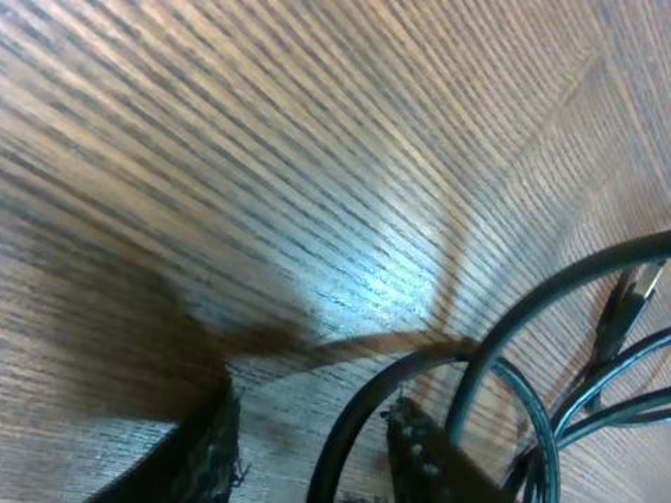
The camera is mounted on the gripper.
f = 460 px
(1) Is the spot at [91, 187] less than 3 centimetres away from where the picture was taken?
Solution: No.
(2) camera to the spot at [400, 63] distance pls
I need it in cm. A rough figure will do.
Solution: 9
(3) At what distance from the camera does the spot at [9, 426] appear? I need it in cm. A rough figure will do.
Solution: 7
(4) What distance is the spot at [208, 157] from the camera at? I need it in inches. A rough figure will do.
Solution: 3
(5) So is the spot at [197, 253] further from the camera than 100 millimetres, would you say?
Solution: No.
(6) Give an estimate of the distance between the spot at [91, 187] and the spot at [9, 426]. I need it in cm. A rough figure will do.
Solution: 4
